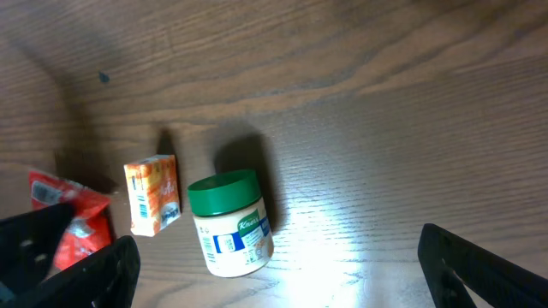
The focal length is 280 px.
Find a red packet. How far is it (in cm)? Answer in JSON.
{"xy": [86, 236], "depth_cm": 33.8}
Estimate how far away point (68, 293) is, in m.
0.07
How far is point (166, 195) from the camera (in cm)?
29.6
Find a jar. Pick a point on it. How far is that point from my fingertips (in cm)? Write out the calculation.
Where the fingertips would meet: pixel (270, 254), depth ≈ 9.5 cm
Jar: pixel (225, 197), depth ≈ 23.1 cm
Ahead = object depth − fingertip depth = 23.1 − 9.5 = 13.6 cm
Right of the fingertips ≈ -3.8 cm
Down from the fingertips ≈ 0.2 cm
Distance = √(ahead² + right² + down²) = √(13.6² + (-3.8)² + 0.2²) = 14.1 cm
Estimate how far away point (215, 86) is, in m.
0.28
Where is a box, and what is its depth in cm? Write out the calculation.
Pixel: (151, 174)
Opposite edges: (129, 198), (177, 193)
Span in pixels = √((177 − 129)² + (198 − 193)²) = 48 px
Actual span ≈ 4.8 cm
Depth = focal length × actual span ÷ span in pixels = 280 × 4.8 ÷ 48 = 28.0 cm
